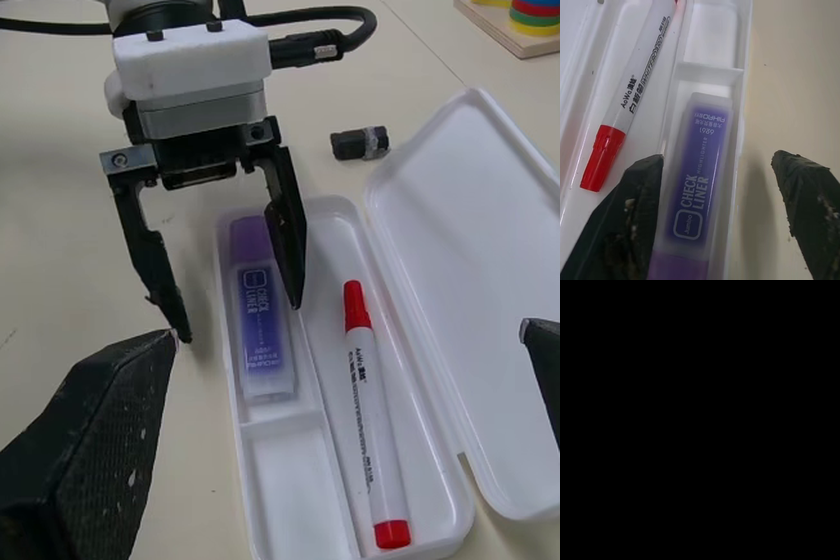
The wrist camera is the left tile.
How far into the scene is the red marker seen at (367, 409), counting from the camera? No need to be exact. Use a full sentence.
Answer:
Looking through the camera, the red marker seen at (367, 409) is about 24 cm away.
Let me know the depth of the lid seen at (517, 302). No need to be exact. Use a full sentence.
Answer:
The distance between the camera and the lid seen at (517, 302) comes out to 21 cm.
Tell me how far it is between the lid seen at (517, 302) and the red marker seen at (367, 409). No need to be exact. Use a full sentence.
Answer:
The red marker seen at (367, 409) lies at a distance from the lid seen at (517, 302) of about 8 cm.
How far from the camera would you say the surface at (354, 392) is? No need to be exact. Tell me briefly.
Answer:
The surface at (354, 392) sits 25 cm from the camera.
